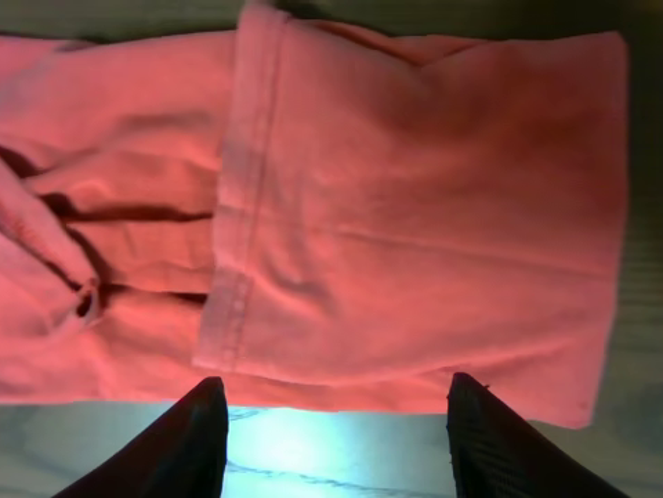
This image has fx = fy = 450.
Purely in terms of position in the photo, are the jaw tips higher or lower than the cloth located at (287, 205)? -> Lower.
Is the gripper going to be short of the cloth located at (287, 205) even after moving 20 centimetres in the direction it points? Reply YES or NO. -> NO.
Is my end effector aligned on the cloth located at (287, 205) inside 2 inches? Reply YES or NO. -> YES.
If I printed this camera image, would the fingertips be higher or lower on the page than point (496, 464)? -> Higher.
